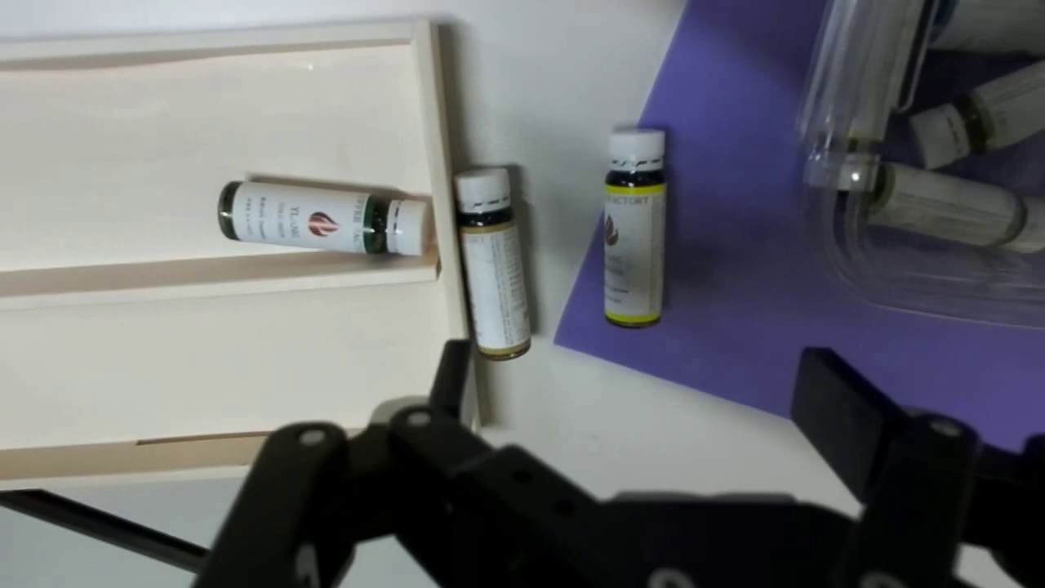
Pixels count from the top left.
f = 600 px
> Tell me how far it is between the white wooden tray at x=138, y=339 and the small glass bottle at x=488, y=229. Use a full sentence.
Going straight from the white wooden tray at x=138, y=339 to the small glass bottle at x=488, y=229 covers 168 mm.
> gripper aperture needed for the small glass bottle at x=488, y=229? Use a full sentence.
From the image, the width of the small glass bottle at x=488, y=229 is estimated at 22 mm.
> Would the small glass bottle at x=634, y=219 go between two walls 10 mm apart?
No.
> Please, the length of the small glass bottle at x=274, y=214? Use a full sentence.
The actual length of the small glass bottle at x=274, y=214 is close to 78 mm.
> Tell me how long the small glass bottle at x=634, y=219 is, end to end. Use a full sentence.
The true length of the small glass bottle at x=634, y=219, not its pixel size, is 82 mm.
